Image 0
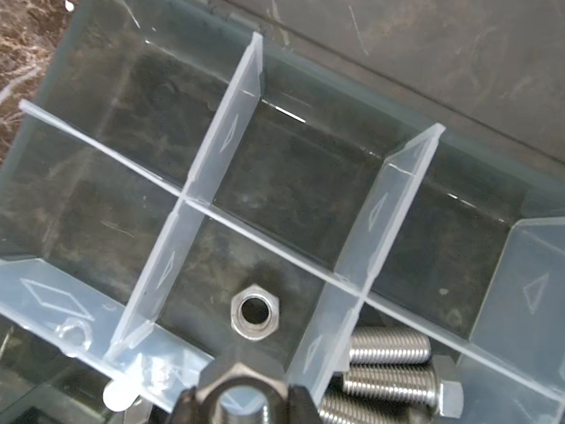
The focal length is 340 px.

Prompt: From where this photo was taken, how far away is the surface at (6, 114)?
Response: Approximately 0.174 m

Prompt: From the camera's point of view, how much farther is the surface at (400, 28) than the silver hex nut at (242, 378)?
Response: Approximately 0.102 m

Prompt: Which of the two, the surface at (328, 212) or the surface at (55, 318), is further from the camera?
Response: The surface at (328, 212)

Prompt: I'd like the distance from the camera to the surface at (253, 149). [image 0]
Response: Approximately 0.177 m

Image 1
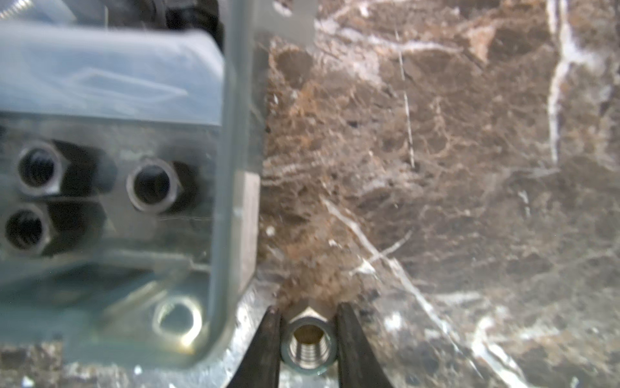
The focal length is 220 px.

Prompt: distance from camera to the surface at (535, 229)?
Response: Approximately 0.099 m

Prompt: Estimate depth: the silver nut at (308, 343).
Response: Approximately 0.097 m

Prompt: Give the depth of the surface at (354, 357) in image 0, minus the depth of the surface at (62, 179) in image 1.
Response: 0.073 m

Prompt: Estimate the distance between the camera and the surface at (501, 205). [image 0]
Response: Approximately 0.171 m

